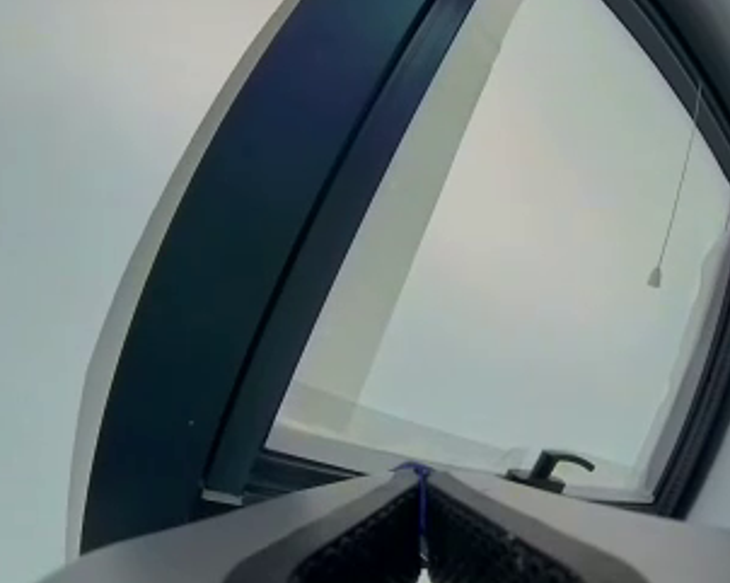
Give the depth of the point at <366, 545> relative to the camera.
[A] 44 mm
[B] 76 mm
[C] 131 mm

[B] 76 mm

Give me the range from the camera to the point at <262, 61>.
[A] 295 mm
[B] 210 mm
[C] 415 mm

[B] 210 mm

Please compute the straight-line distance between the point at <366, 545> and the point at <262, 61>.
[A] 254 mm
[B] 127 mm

[A] 254 mm

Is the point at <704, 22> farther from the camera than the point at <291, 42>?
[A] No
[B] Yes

[B] Yes

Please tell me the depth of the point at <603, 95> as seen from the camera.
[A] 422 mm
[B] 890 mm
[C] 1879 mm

[A] 422 mm

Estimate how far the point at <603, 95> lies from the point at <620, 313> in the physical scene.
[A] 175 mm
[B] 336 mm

[B] 336 mm

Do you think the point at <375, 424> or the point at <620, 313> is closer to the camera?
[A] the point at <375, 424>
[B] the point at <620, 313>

[A] the point at <375, 424>

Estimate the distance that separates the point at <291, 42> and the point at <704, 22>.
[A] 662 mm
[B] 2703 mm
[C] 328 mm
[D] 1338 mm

[A] 662 mm

